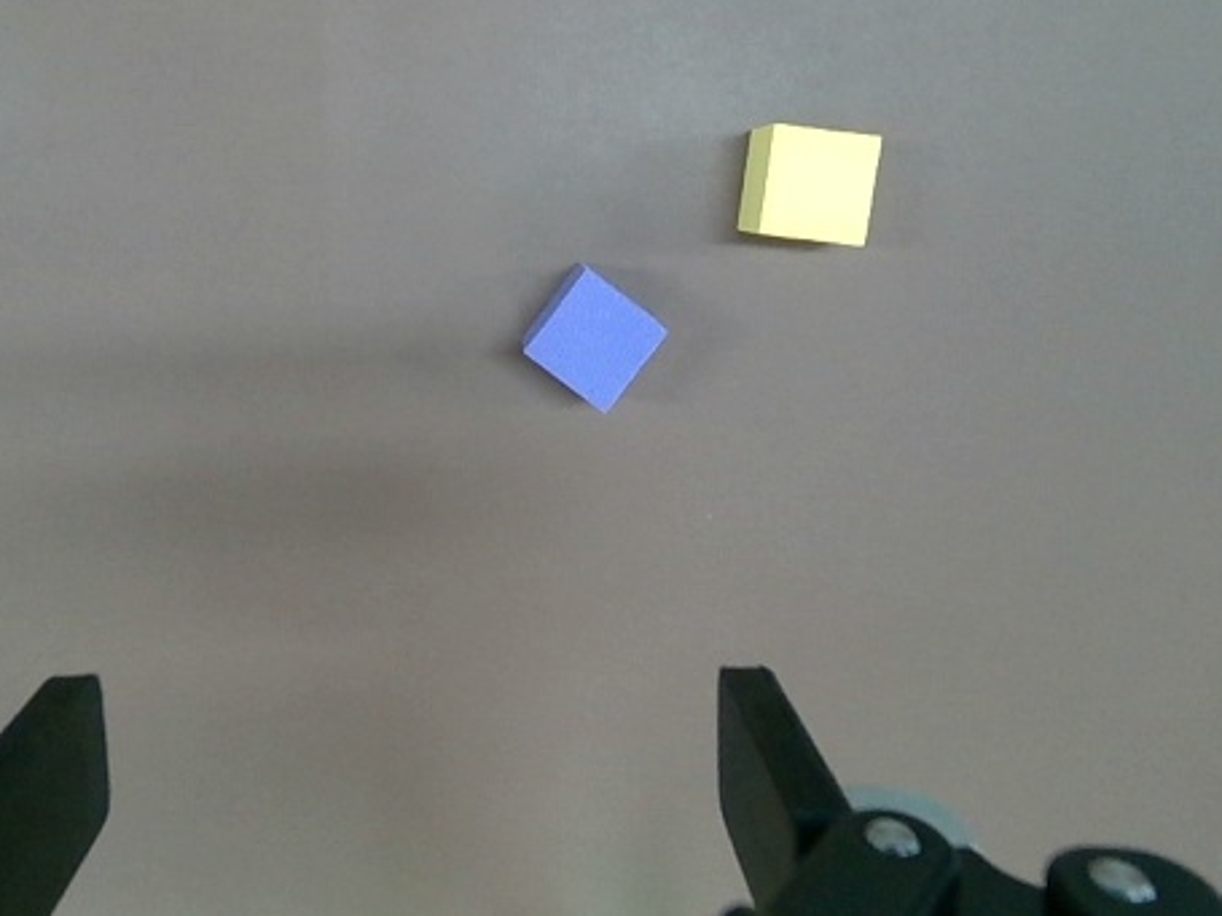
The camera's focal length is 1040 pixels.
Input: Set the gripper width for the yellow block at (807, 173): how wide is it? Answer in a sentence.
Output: My estimate is 2.7 in.
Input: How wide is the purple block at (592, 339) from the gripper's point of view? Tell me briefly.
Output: 2.5 in or so.
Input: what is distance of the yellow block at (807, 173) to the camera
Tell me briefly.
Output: About 22.7 in from the camera.
